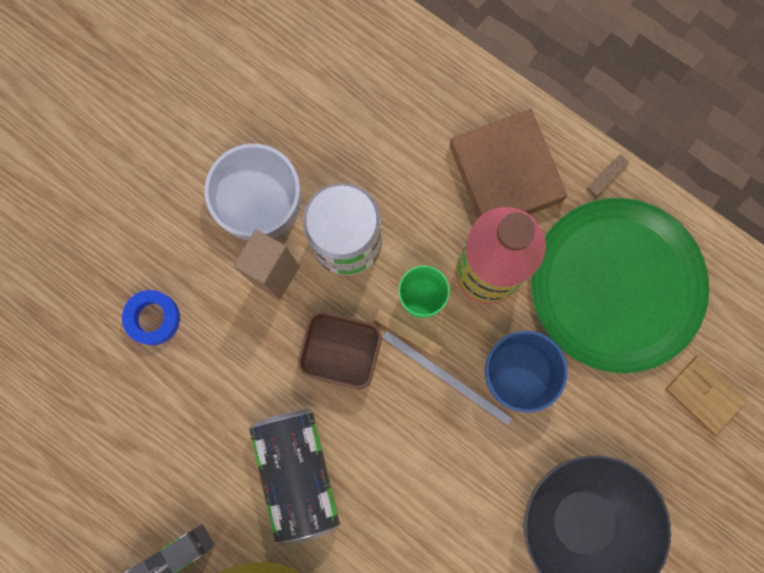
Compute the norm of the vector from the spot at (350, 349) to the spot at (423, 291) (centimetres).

10

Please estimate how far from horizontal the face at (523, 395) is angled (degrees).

1

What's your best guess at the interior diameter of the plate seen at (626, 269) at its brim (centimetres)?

18

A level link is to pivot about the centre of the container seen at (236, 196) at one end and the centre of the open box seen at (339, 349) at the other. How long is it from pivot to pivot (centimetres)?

19

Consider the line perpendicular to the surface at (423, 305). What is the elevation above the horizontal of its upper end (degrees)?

90

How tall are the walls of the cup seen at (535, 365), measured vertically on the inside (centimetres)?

5

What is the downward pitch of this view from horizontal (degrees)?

82

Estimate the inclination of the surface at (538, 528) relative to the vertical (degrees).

44

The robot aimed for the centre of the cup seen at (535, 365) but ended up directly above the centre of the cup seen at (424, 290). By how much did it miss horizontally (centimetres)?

13

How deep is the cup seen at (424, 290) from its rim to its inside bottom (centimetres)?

6

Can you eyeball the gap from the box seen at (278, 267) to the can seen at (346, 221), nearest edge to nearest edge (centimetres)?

2

